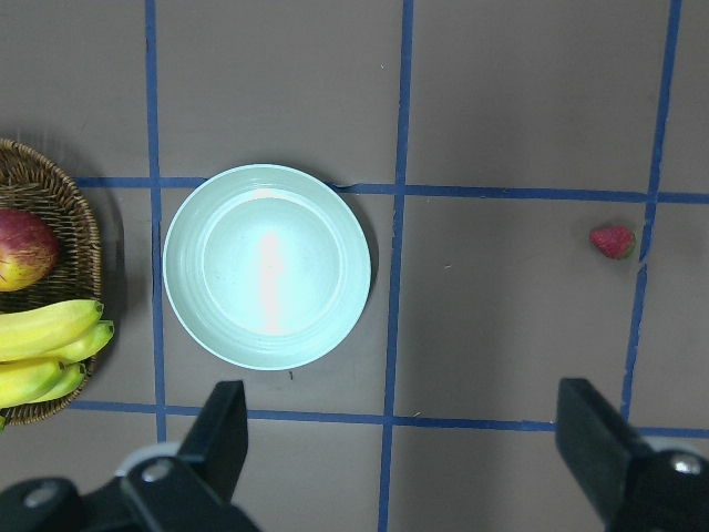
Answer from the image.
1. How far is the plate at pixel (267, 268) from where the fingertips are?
Around 14.5 in, I'd say.
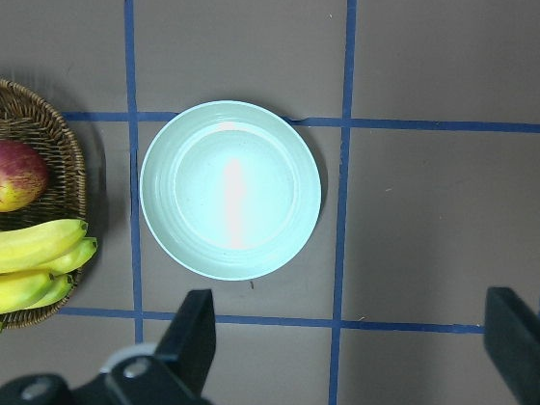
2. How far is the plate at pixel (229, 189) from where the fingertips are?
Around 14.5 in, I'd say.
